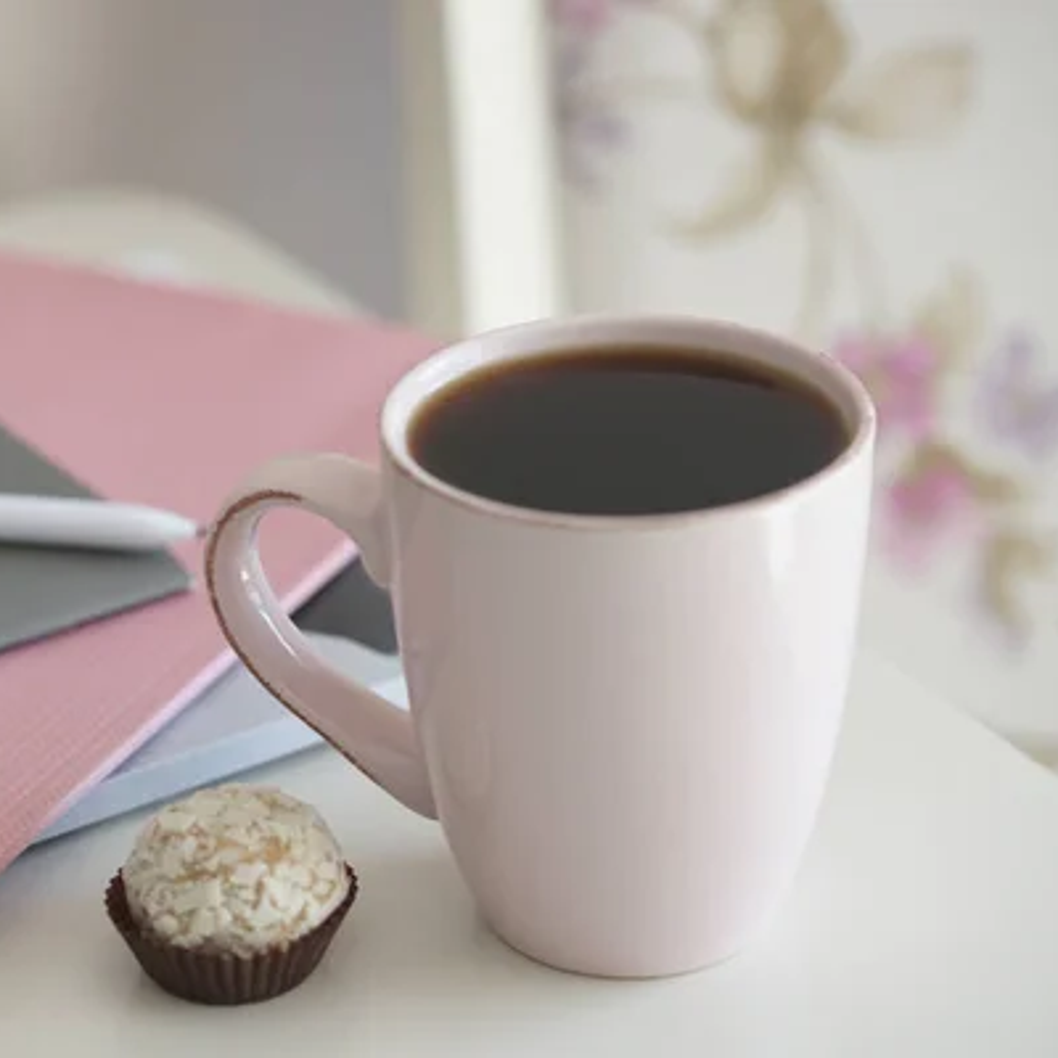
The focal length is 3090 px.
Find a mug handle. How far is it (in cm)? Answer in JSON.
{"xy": [284, 638], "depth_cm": 57.8}
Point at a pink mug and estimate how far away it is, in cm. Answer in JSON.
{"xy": [588, 667], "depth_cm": 52.1}
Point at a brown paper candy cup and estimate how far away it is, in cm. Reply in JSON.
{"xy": [220, 966], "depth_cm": 55.4}
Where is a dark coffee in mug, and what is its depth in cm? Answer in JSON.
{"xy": [625, 432], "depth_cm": 55.3}
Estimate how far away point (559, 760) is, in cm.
53.2
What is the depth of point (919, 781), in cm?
61.5
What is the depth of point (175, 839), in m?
0.557
